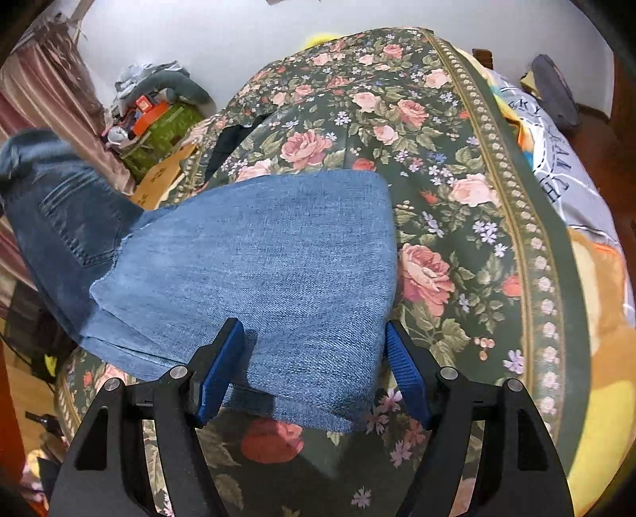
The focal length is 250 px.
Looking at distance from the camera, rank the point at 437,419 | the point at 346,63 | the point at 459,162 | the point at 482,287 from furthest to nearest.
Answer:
1. the point at 346,63
2. the point at 459,162
3. the point at 482,287
4. the point at 437,419

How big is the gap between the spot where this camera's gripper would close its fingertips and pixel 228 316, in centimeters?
4.8

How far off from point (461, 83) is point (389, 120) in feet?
0.563

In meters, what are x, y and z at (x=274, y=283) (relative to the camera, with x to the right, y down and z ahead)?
(-0.021, 0.011, 0.135)

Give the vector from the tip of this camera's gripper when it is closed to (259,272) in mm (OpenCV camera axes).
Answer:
(-32, -32, 13)

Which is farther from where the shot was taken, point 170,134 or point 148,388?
point 170,134

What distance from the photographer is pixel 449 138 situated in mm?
266

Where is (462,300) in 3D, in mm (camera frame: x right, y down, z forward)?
(109, 27, 152)

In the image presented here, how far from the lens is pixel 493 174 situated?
212 millimetres

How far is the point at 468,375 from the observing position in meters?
0.122

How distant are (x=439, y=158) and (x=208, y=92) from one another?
1738 mm

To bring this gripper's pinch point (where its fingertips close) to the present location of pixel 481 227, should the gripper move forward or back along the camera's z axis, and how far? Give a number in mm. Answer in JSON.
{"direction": "forward", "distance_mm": 57}

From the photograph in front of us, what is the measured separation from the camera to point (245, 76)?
1.199 meters

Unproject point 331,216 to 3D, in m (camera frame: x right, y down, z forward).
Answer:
(0.013, -0.030, 0.156)

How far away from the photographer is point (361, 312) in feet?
0.359

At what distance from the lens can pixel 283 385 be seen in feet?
0.296

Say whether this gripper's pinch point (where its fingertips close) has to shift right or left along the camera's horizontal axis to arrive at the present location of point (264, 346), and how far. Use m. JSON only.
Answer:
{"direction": "left", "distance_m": 0.023}

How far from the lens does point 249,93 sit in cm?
58.0

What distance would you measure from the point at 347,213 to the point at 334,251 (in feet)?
0.102

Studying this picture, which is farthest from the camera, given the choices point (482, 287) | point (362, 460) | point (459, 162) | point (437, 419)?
point (459, 162)

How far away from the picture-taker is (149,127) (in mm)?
1101

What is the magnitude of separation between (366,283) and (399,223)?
92 mm

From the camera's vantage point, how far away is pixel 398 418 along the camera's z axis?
9.5 centimetres

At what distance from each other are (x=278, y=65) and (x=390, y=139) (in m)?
0.574

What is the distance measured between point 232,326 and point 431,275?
0.130 meters

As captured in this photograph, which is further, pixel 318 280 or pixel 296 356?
pixel 318 280

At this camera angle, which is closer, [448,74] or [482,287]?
[482,287]
